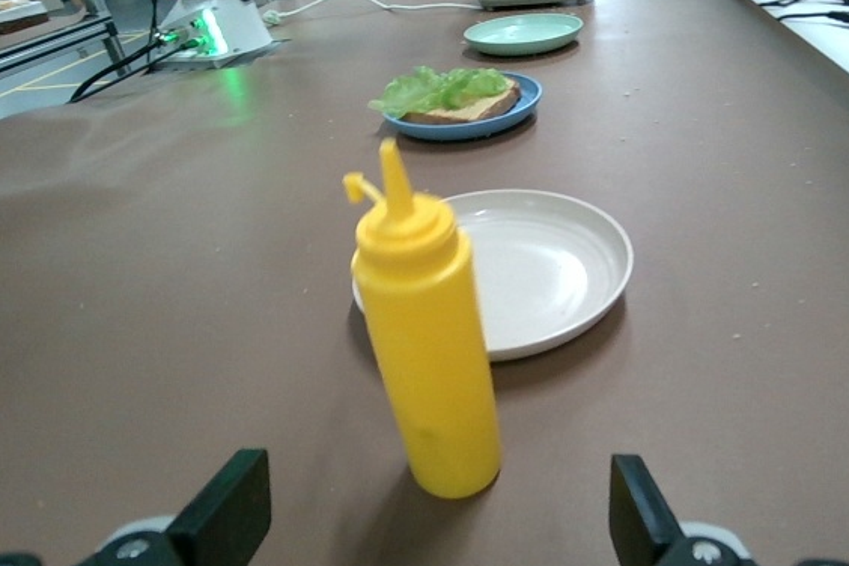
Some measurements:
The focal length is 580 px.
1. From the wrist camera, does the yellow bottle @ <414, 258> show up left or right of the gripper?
Hmm, left.
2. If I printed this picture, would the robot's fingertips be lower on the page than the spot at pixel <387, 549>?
No.
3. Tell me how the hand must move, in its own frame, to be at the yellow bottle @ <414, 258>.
Move the gripper 1.3 cm left, 5.3 cm up and 5.0 cm forward.
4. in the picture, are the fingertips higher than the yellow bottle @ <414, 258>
No.
